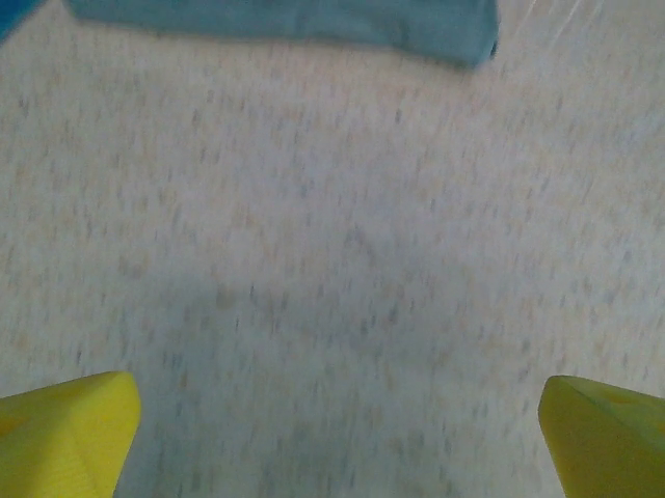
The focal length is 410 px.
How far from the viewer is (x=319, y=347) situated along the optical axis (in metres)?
0.15

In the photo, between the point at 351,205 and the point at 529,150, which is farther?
the point at 529,150

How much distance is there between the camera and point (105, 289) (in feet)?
0.52

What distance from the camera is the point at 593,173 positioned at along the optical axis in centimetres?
20.2

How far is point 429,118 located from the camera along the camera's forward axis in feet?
0.70

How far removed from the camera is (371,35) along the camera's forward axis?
0.786 ft

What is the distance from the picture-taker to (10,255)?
162 mm

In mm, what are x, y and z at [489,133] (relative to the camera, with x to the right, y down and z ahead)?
(83, -61, 212)

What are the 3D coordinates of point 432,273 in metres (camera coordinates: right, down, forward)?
(0.042, 0.010, 0.170)

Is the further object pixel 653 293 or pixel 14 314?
pixel 653 293

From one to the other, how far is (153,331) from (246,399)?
0.145 feet

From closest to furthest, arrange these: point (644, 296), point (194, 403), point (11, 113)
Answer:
1. point (194, 403)
2. point (644, 296)
3. point (11, 113)

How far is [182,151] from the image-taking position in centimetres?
19.3

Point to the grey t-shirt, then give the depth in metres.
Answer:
[312, 21], 0.238 metres

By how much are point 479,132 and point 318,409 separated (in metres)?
0.16

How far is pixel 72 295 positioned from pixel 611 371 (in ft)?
0.69

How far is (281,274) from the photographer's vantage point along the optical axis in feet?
0.54

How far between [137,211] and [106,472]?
0.390 feet
